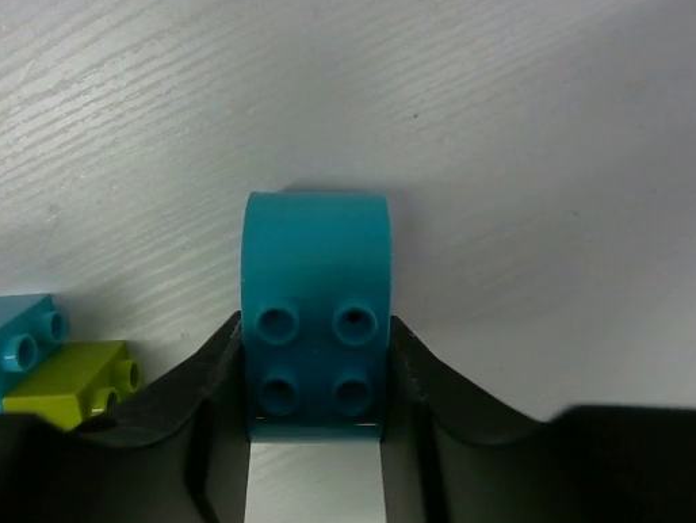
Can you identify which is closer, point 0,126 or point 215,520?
point 215,520

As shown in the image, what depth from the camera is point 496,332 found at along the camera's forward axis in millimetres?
157

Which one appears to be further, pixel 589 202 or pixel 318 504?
pixel 318 504

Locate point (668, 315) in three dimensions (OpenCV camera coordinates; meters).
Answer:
(0.092, 0.015, 0.157)

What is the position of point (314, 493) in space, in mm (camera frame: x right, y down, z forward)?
(-11, 73, 169)

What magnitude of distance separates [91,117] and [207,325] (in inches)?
2.55

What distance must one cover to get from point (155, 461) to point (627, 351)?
0.146m

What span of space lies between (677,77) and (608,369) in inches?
3.23

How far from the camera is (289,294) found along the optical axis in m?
0.115

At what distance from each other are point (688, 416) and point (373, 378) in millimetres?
87

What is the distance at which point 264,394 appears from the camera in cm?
11.8

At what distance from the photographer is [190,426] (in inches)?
2.89

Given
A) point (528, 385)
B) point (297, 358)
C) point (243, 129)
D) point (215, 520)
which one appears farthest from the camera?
point (528, 385)

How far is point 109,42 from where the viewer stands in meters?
0.130

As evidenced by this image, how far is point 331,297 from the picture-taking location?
0.116m

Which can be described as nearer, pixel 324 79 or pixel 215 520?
pixel 215 520

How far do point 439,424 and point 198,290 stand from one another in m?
0.095

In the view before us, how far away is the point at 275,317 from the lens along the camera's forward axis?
116mm

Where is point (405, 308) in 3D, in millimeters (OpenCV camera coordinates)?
(16, 13, 153)

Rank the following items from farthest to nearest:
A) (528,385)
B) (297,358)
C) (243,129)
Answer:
(528,385)
(243,129)
(297,358)

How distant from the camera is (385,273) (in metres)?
0.116

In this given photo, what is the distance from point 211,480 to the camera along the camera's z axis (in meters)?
0.081
